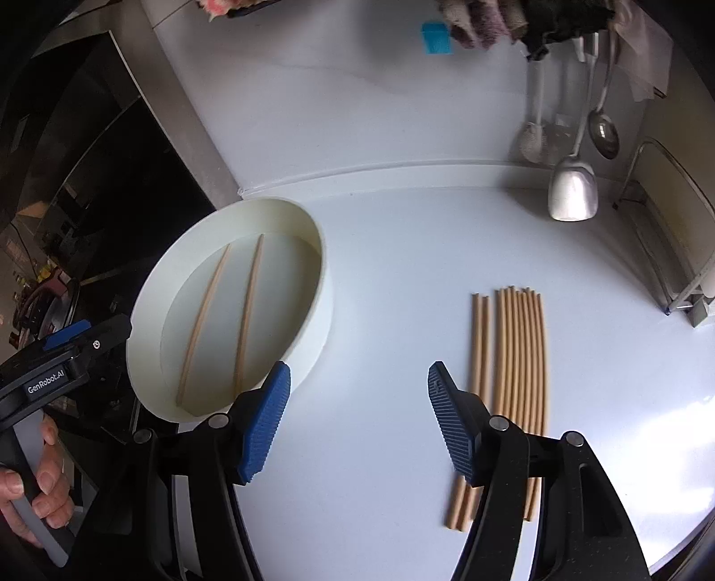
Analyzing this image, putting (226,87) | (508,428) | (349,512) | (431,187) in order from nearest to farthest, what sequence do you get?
(508,428)
(349,512)
(226,87)
(431,187)

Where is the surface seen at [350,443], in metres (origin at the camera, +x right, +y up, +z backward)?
(-0.007, -0.128, -0.229)

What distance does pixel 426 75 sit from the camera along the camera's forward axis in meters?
0.24

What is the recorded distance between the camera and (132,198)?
1.067 ft

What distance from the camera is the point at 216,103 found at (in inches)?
10.93

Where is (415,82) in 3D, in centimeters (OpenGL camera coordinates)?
(7.1, 27.6, -25.5)

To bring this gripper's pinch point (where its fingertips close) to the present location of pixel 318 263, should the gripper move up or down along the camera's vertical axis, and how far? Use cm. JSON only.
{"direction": "up", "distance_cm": 8.3}

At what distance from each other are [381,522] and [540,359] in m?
0.21

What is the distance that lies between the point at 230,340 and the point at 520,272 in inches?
13.54

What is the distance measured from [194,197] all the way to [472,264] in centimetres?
39.8

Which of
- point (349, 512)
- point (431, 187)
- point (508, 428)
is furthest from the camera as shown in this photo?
point (431, 187)

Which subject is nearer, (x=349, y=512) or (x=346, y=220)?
(x=349, y=512)

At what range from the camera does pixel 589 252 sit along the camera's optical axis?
27.0 centimetres

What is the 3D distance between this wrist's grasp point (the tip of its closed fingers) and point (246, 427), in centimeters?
6.6

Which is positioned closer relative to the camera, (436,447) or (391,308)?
(436,447)

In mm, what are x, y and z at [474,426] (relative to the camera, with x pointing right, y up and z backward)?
(36, -38, -73)

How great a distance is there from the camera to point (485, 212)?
13.33 inches

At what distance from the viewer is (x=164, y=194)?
1.072 ft

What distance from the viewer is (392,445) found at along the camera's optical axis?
8.67 inches

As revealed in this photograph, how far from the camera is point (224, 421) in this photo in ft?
0.24

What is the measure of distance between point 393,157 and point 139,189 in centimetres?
41.2

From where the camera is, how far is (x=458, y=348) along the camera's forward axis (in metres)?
0.26

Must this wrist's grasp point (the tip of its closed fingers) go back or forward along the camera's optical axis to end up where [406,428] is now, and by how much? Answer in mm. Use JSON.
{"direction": "forward", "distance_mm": 97}

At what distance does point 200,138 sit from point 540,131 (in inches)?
19.26

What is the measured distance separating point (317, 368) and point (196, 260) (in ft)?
0.85

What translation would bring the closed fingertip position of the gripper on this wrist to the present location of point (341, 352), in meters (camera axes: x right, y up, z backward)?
(-0.018, -0.014, -0.150)

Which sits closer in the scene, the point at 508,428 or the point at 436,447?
the point at 508,428
